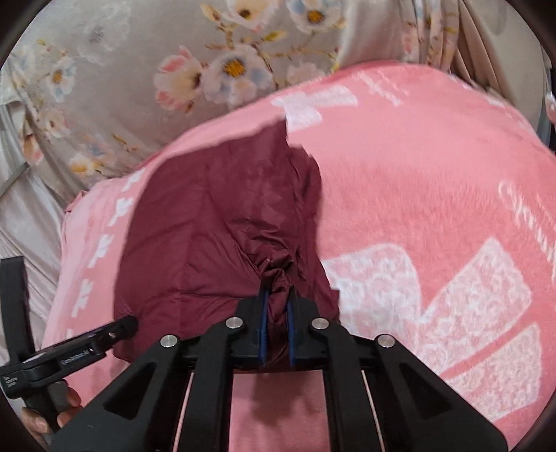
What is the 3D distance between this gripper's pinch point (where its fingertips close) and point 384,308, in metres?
0.098

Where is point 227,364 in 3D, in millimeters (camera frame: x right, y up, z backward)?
(-15, -43, -55)

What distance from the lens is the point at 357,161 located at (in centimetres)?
28.3

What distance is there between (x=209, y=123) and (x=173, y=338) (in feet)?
2.293

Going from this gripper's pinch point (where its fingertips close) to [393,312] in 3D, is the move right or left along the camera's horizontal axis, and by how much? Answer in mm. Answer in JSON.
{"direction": "right", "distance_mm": 95}

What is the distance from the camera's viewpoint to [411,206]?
203 millimetres

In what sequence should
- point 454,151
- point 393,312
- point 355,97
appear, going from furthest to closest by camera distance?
point 355,97 → point 454,151 → point 393,312

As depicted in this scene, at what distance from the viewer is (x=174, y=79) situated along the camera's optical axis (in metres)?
0.471

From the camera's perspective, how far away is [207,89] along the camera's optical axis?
54.2 cm

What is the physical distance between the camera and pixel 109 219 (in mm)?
525

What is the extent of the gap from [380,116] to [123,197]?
754 mm

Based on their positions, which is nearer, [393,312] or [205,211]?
[393,312]

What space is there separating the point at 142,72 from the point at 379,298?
748 mm

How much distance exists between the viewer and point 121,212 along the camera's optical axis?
0.529m

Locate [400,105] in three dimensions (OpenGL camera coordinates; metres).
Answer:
(0.271, 0.265, -0.362)

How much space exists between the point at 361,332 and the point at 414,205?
0.481ft

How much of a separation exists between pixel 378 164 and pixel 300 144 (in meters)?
0.154

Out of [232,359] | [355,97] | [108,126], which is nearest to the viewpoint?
[232,359]

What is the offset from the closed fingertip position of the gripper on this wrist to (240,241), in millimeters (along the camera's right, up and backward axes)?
(-28, 24, -28)

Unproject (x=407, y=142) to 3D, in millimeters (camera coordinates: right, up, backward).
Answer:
(207, 133, -278)

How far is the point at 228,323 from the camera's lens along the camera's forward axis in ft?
0.239

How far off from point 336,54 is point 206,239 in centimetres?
69.3

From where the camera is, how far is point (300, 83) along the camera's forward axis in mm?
592

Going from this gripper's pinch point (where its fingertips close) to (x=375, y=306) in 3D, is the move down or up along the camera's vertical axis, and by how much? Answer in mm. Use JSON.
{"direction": "down", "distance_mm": 32}

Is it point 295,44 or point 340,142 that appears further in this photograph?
point 295,44

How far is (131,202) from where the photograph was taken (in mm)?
535

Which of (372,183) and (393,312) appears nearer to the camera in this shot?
(393,312)
